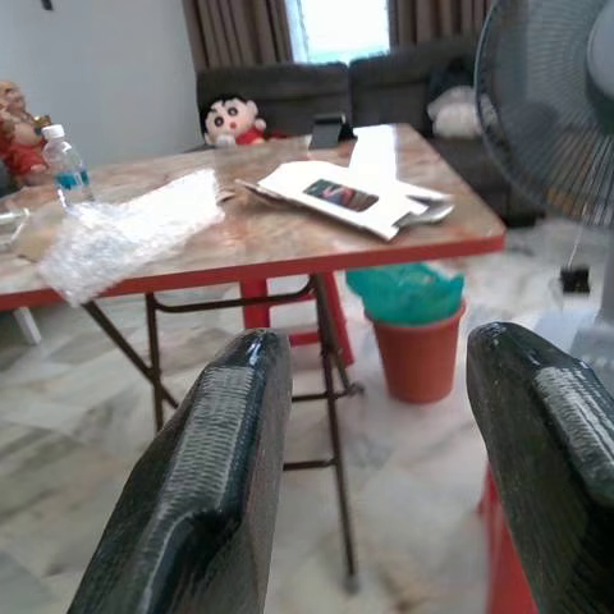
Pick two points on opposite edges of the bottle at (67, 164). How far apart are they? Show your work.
Physical span ≈ 5.1 cm
Endpoints: (52, 171), (81, 158)
Span in the image = √((81 - 52)² + (171 - 158)²) = 32 px
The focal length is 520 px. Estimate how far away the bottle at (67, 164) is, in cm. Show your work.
Distance = focal length · physical span / span in the image = 520 · 5.1 / 32 = 82.9 cm
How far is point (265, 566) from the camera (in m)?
0.073
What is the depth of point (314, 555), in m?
1.048
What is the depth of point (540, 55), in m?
0.513
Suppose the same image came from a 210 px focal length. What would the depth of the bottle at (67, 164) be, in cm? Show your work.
Distance = focal length · physical span / span in the image = 210 · 5.1 / 32 = 33.5 cm
